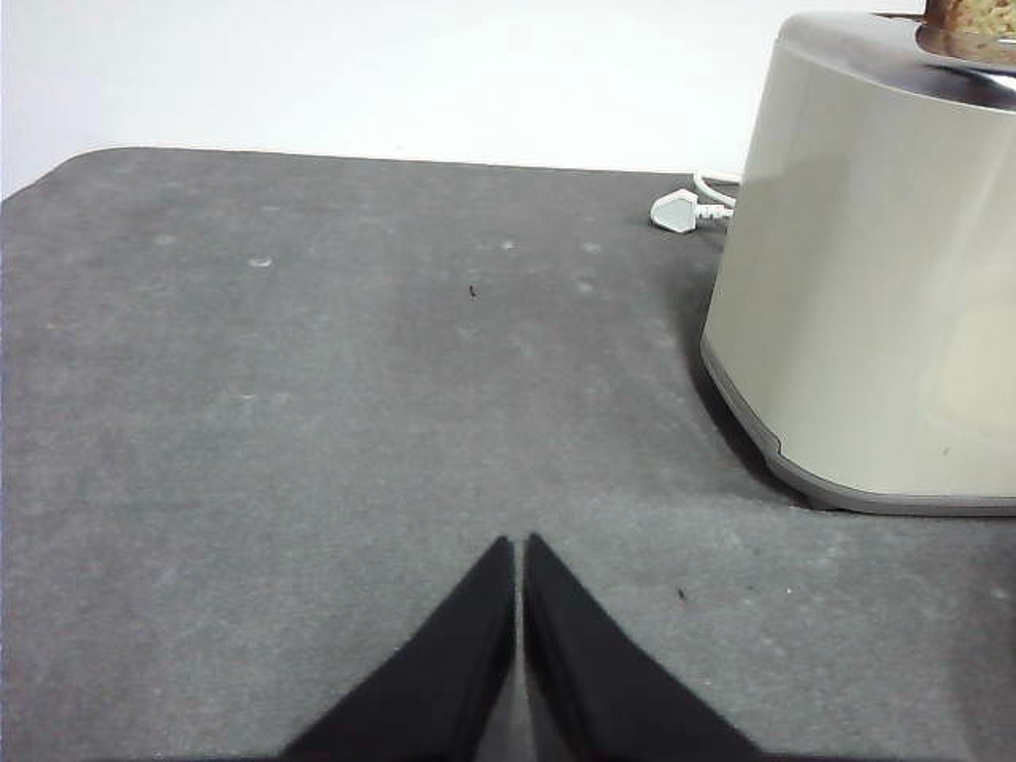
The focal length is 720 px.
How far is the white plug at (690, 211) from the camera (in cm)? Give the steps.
Physical span ≈ 3.2 cm
Opposite edges: (683, 189), (696, 226)
Apparent span = √((696 − 683)² + (226 − 189)²) = 39 px
Depth = focal length × physical span / apparent span = 720 × 3.2 / 39 = 59.1 cm
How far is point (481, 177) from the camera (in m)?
0.680
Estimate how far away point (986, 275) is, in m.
0.241
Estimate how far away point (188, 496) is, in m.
0.299
